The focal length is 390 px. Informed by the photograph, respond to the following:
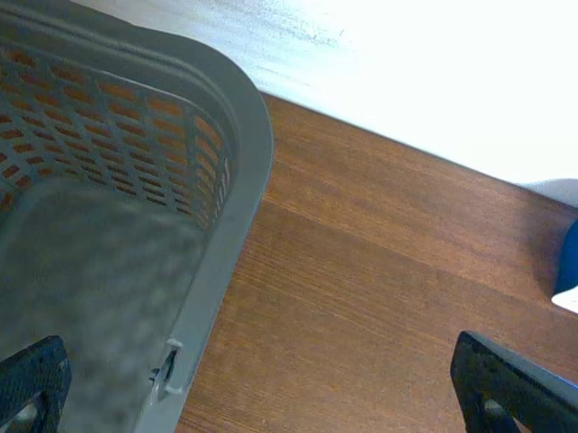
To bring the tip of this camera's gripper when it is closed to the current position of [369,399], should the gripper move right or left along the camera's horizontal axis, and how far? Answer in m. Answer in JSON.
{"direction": "right", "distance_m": 0.096}

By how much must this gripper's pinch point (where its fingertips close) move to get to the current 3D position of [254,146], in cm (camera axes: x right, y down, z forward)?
(-1.1, -7.1, 11.3)

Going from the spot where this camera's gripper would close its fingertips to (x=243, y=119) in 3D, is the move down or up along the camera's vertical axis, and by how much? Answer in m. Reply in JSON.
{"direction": "up", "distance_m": 0.087}

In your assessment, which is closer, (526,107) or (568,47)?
(568,47)

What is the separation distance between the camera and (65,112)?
0.999 feet

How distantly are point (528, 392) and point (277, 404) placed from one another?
15.61 inches

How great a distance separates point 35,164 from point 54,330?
184 mm

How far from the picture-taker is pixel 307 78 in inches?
19.61

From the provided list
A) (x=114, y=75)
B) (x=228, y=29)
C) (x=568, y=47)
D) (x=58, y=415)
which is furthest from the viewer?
(x=228, y=29)

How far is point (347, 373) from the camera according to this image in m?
0.445

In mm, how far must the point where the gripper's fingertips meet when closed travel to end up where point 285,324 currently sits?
369

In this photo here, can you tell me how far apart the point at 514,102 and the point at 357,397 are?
361mm

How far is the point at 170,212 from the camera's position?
0.443m

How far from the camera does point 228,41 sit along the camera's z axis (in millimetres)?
486

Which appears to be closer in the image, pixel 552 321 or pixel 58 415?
pixel 58 415

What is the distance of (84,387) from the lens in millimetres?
381

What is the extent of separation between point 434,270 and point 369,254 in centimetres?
8.3

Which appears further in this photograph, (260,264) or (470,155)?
(470,155)

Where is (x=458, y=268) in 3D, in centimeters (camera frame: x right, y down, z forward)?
(20.9, 6.5, 49.9)

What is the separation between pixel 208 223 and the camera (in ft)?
1.358

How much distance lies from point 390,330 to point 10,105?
1.479 ft

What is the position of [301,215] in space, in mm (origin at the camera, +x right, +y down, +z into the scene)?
(15, -1, 494)

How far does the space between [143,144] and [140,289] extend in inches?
6.81

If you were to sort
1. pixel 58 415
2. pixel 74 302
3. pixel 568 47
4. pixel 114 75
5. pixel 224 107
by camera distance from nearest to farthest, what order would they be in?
pixel 58 415 < pixel 224 107 < pixel 114 75 < pixel 568 47 < pixel 74 302

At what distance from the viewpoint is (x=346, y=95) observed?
501mm

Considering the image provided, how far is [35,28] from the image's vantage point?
0.222 metres

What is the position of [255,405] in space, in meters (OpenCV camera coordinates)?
(-0.036, 0.206, 0.422)
